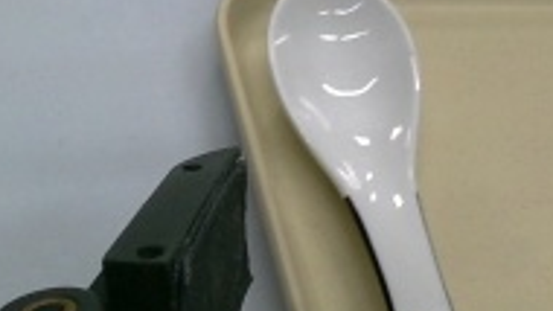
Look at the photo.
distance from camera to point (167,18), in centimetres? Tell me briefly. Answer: Estimated at 19.8 cm.
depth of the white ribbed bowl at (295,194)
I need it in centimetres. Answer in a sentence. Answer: I can't find the white ribbed bowl in this picture.
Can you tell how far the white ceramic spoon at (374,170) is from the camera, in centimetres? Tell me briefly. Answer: 15.3 cm, roughly.
